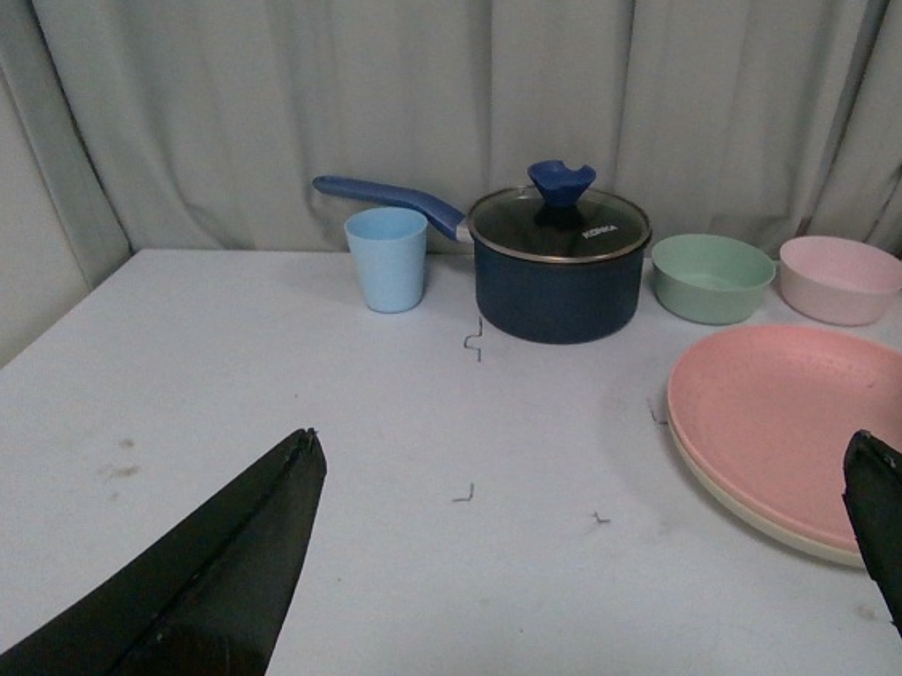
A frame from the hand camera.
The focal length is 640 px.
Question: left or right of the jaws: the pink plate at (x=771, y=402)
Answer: right

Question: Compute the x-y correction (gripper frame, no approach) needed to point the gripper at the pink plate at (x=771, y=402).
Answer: right: 19.4 cm; down: 24.9 cm

